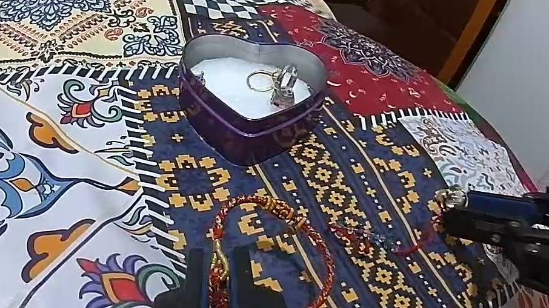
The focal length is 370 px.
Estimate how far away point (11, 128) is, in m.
0.192
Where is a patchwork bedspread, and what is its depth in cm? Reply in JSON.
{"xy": [13, 181], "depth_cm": 16.2}
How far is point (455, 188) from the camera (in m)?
0.223
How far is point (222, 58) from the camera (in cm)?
26.2
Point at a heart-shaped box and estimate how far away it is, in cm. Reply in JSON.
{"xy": [245, 140], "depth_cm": 20.7}
